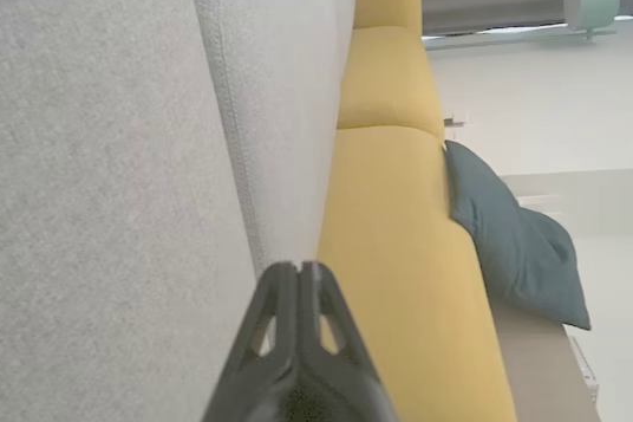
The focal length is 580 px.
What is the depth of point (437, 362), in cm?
88.8
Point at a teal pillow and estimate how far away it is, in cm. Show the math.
Position in the image: (527, 255)
Edge pixels: (473, 152), (557, 321)
Size in the image = √((557 - 473)² + (321 - 152)²) = 189 px
Physical size ≈ 46.2 cm
Depth = focal length × physical size / size in the image = 580 × 46.2 / 189 = 141.8 cm
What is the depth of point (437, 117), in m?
1.83
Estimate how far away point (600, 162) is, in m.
2.00
